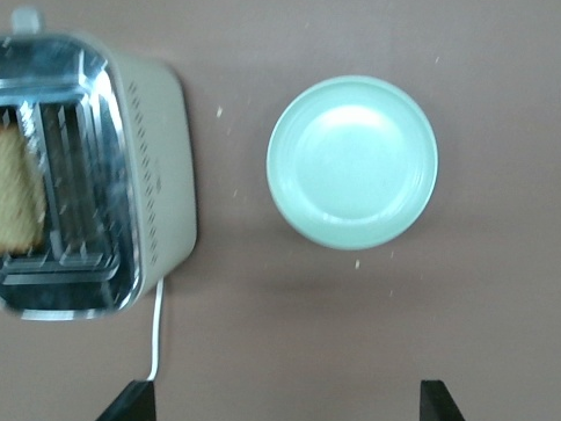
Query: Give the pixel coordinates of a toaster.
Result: (154, 174)
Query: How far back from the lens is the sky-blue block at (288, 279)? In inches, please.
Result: Not found
